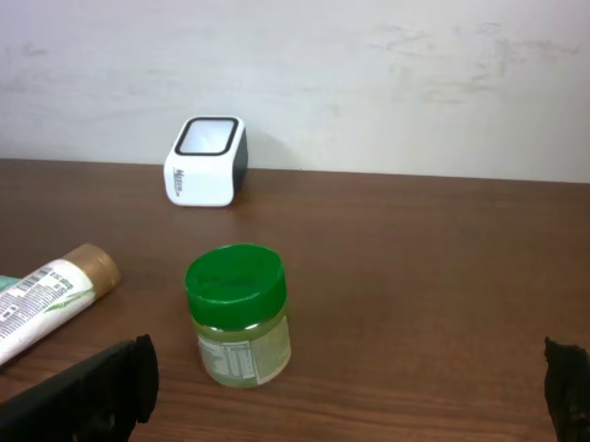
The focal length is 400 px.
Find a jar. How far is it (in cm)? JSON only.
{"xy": [236, 286], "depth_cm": 25.5}
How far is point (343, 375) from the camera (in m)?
0.297
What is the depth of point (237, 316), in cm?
24.7
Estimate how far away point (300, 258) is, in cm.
42.9
